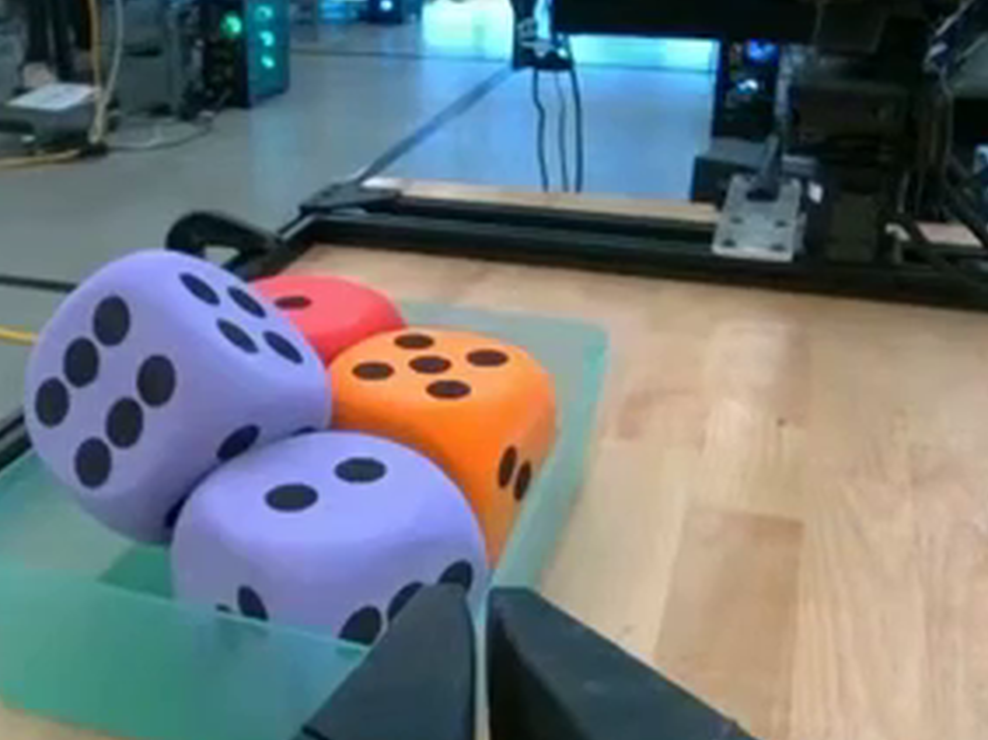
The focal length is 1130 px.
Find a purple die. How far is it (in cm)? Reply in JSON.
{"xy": [176, 378], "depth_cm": 37.9}
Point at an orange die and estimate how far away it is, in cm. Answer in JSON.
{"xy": [441, 385], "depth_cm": 43.5}
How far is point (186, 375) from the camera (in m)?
0.378
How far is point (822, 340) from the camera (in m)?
0.663
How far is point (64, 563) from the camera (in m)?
0.420
